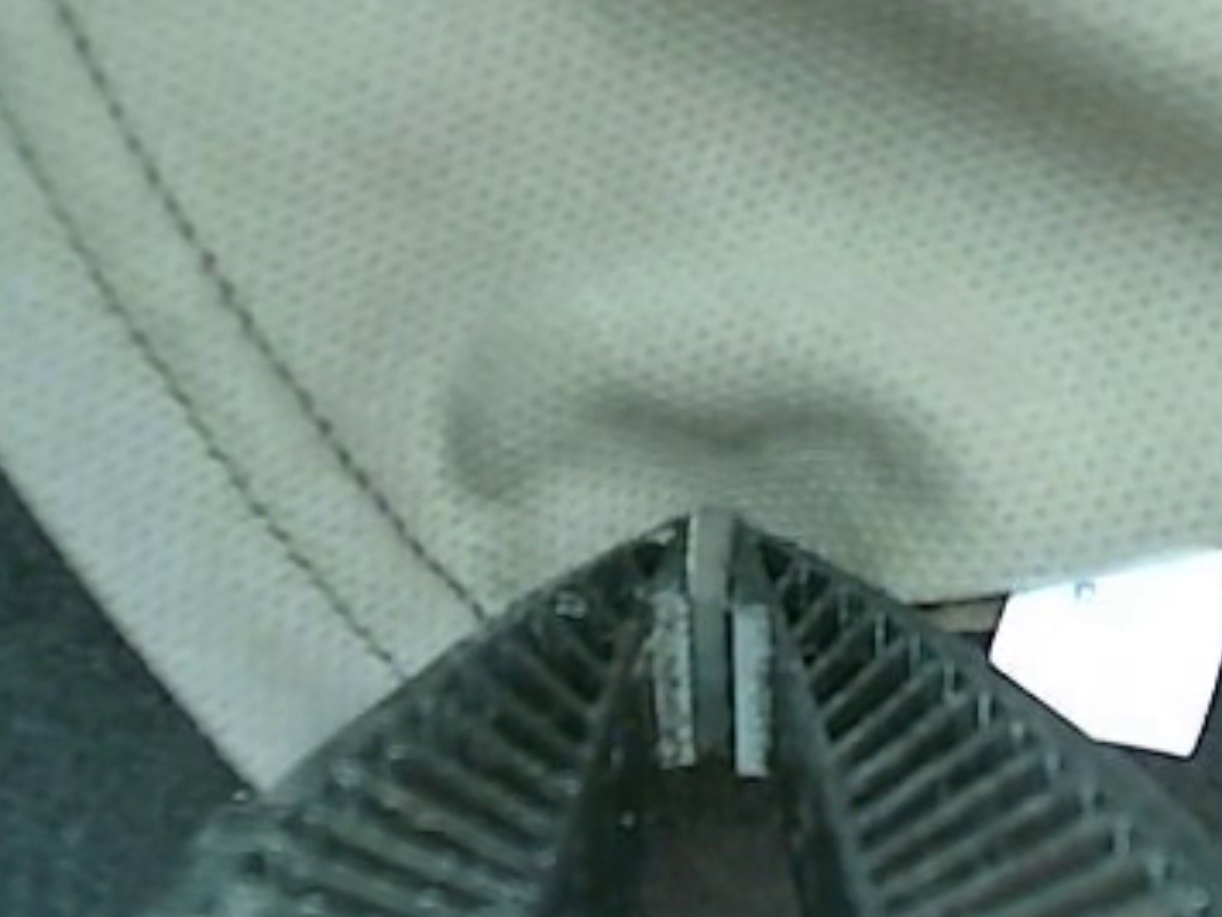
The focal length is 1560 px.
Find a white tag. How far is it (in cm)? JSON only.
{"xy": [1127, 650], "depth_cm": 15.2}
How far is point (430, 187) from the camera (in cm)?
14.9
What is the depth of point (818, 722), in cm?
11.1
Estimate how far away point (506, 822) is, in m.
0.100
